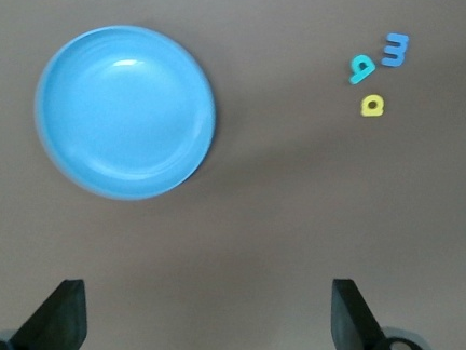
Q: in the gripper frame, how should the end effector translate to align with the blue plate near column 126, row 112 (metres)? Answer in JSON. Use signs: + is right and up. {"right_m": -0.12, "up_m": 0.06}
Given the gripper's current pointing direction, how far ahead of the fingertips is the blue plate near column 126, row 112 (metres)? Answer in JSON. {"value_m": 0.32}
